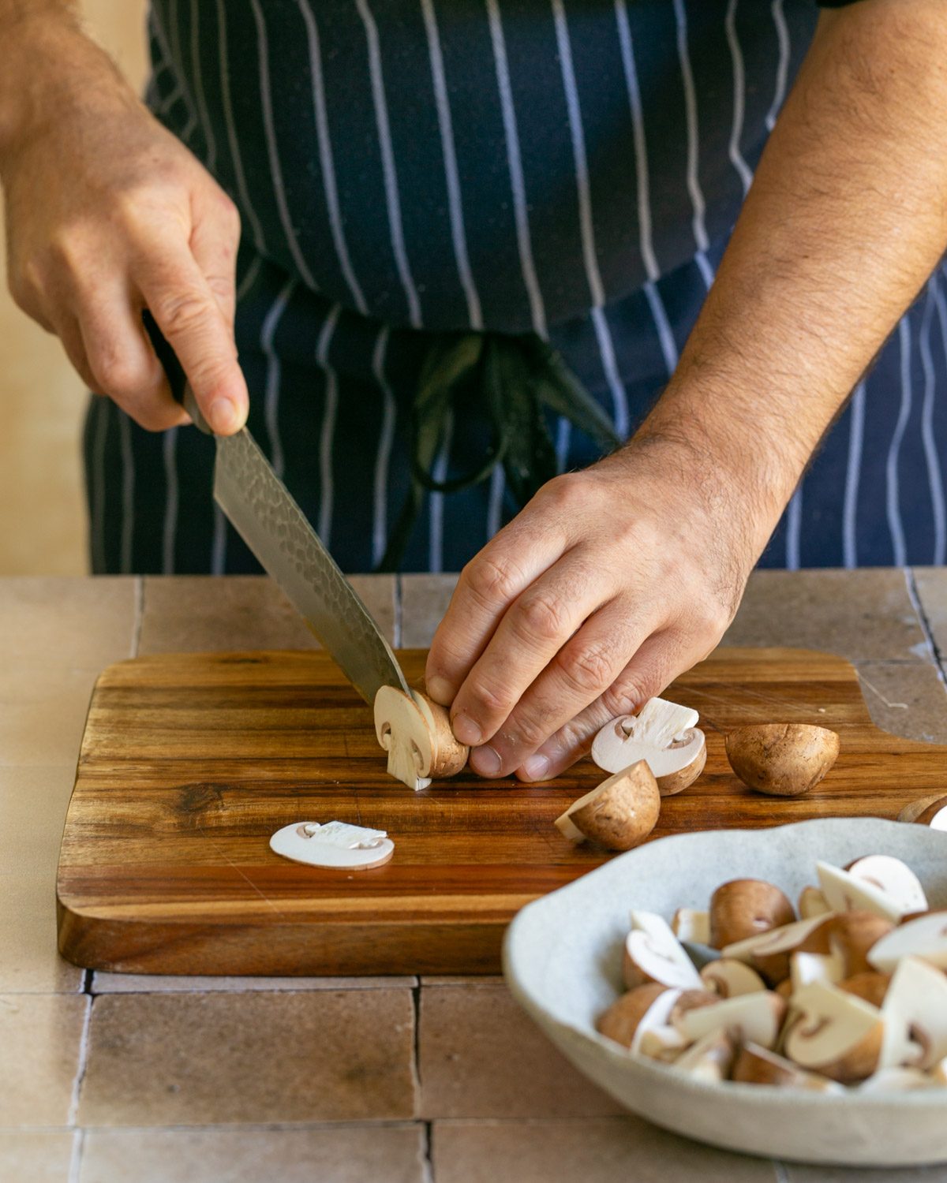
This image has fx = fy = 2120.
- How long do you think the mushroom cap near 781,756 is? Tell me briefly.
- 1.8 inches or so.
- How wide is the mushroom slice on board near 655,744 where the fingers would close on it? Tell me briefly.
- 1.8 inches wide.
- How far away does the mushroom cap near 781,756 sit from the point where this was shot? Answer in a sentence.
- The mushroom cap near 781,756 sits about 33.6 inches away.
